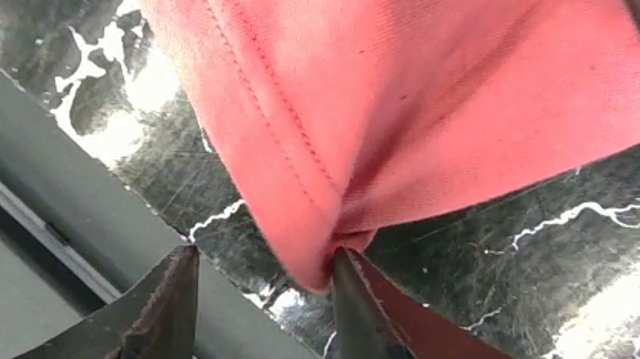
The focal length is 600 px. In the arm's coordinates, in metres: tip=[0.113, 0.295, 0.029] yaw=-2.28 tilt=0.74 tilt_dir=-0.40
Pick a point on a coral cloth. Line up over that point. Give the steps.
Coral cloth: at (389, 36)
Where the gripper would land: (282, 242)
Error right in the picture ~ 0.030 m
Error up in the picture ~ 0.053 m
Picture right, in the arm's axes = (cos(yaw), sin(yaw)) = (cos(-2.28), sin(-2.28)) = (-0.651, -0.759)
Picture up, in the arm's axes = (-sin(yaw), cos(yaw)) = (0.759, -0.651)
Move = error right * picture right + error up * picture up = 0.030 * (-0.651, -0.759) + 0.053 * (0.759, -0.651) = (0.021, -0.057) m
Goal = tip + move = (0.113, 0.295) + (0.021, -0.057) = (0.134, 0.238) m
Distance to move = sqrt(0.021**2 + (-0.057)**2) = 0.061 m
Lined up before the move (within 0.02 m)? 0.061 >= 0.02, so no
